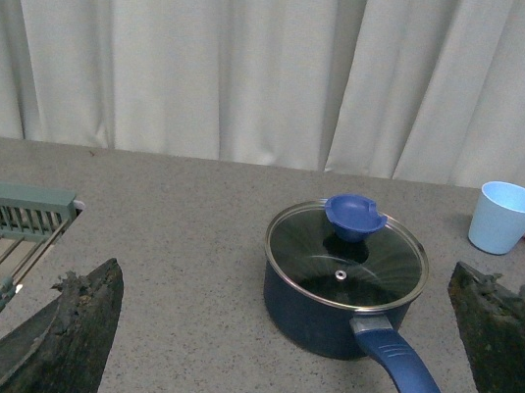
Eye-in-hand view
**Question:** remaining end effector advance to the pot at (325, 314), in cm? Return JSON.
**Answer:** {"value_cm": 17.5}

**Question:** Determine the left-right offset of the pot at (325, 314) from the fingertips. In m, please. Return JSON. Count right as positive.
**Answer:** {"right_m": 0.061}

